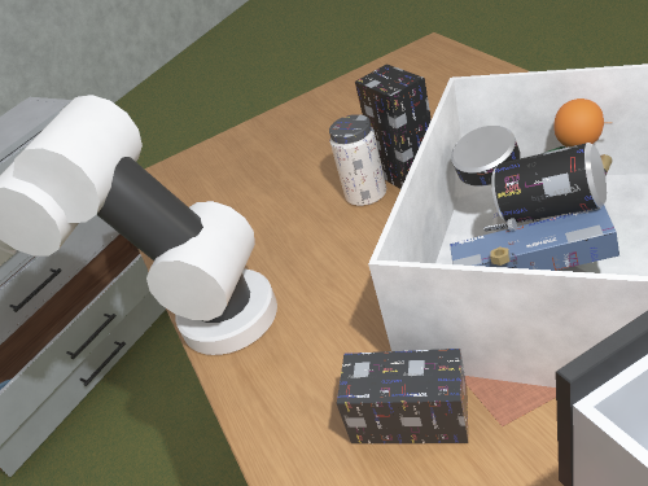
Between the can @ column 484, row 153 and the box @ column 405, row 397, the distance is 0.36 m.
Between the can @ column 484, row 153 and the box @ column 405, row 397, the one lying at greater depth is the can.
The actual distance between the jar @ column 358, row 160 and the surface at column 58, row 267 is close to 1.10 m.
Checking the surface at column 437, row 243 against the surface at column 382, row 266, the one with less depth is the surface at column 382, row 266.
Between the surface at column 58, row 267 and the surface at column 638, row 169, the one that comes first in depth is the surface at column 638, row 169.
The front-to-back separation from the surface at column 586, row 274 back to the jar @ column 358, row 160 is 0.40 m.
